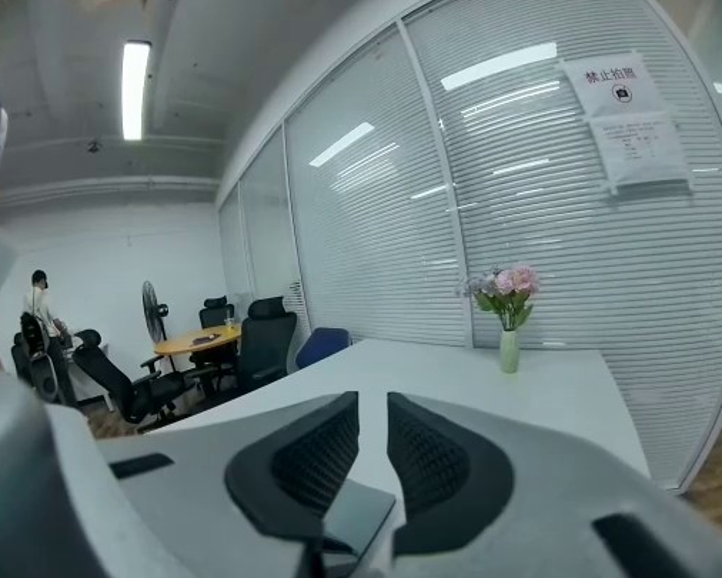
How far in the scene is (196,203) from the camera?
9.233 ft

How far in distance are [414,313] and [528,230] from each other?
1.826 ft

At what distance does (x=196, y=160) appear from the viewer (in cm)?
265.3

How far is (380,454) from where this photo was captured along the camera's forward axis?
13.61 inches

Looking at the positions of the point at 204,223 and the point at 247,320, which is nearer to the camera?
the point at 247,320

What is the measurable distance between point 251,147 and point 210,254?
1872mm

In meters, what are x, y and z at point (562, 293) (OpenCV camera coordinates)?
(0.638, 0.016, 0.518)

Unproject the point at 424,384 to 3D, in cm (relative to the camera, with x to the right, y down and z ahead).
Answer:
(18.2, 27.9, 57.5)

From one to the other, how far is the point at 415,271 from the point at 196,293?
3.27 m

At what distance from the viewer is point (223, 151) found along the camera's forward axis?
252.9 cm

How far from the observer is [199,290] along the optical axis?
278.8 centimetres

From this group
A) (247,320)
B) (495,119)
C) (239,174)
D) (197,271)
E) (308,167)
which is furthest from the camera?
(197,271)

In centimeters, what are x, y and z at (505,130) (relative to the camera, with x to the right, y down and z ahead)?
(48.9, -54.5, 53.7)

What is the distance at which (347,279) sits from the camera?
1.18m

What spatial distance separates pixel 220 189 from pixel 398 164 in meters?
3.09

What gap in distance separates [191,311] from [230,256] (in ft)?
3.40

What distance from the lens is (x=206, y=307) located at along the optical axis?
2656 mm

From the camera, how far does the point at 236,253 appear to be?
2.49 m

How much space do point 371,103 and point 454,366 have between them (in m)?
1.24

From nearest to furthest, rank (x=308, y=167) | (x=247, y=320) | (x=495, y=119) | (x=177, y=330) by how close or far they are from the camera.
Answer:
1. (x=495, y=119)
2. (x=308, y=167)
3. (x=247, y=320)
4. (x=177, y=330)

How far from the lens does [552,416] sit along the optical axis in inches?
11.89

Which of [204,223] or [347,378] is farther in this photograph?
[204,223]

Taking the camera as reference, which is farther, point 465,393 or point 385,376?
point 385,376
